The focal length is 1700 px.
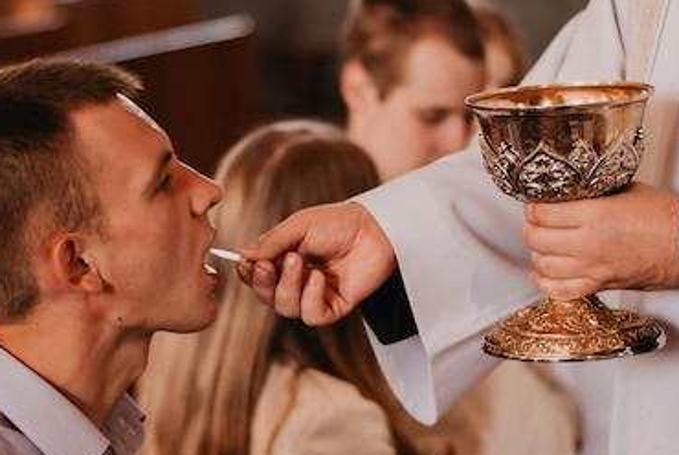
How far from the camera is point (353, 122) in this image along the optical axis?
418cm

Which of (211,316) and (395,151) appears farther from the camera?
(395,151)

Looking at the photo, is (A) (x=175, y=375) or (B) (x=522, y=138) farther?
(A) (x=175, y=375)

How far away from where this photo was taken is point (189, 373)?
3094 millimetres

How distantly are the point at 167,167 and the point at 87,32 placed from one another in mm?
8839

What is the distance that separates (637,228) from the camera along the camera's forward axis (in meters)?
2.08

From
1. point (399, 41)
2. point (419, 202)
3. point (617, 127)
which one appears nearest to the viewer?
point (617, 127)

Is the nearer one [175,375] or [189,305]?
[189,305]

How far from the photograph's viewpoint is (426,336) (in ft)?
7.95

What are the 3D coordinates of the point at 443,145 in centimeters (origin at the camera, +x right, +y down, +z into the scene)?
(25, -20, 408)

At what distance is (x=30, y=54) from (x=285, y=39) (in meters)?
4.89

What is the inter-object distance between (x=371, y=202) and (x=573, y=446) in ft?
4.81

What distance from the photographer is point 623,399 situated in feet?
7.92

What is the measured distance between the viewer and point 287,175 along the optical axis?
307 centimetres

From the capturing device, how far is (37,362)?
2.16 m

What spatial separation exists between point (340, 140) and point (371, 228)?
2.56 ft

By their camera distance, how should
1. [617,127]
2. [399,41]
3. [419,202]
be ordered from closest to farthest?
[617,127] < [419,202] < [399,41]

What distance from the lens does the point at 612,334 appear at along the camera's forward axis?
2063 millimetres

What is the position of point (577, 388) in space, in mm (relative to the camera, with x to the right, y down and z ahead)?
(548, 370, 3902)

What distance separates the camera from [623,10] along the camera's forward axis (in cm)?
251

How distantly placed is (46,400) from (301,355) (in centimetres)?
102

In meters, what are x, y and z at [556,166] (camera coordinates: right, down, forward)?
(0.26, -0.07, 2.03)

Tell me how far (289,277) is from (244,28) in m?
7.73
